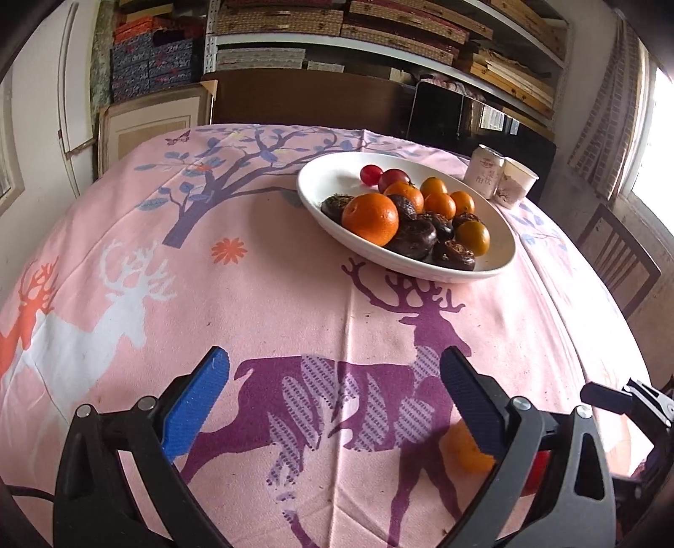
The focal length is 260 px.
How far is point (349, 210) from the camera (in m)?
0.191
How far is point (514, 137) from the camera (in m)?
0.944
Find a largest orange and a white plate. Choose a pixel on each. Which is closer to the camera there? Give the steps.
Largest orange: pixel (370, 216), depth ≈ 18.4 cm
White plate: pixel (326, 175), depth ≈ 30.1 cm
Depths: 18.4 < 30.1
Answer: largest orange
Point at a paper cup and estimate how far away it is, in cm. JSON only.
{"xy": [518, 179], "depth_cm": 34.6}
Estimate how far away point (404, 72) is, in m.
0.930
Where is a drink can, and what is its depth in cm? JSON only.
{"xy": [485, 168], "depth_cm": 36.0}
